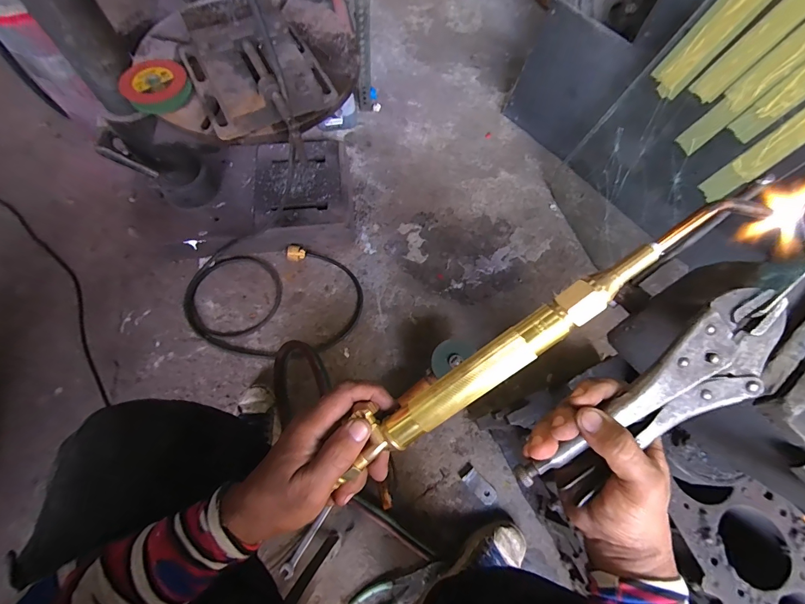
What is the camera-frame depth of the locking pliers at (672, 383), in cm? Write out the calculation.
Edge pixels: (528, 487), (757, 287)
Actual size parallel to the image plane: about 21.9 cm
Size in the image = sqrt((757 - 528)^2 + (487 - 287)^2) = 304 px
Focal length: about 370 px
Distance from the camera = focal length * actual size / size in the image = 370 * 21.9 / 304 = 26.7 cm
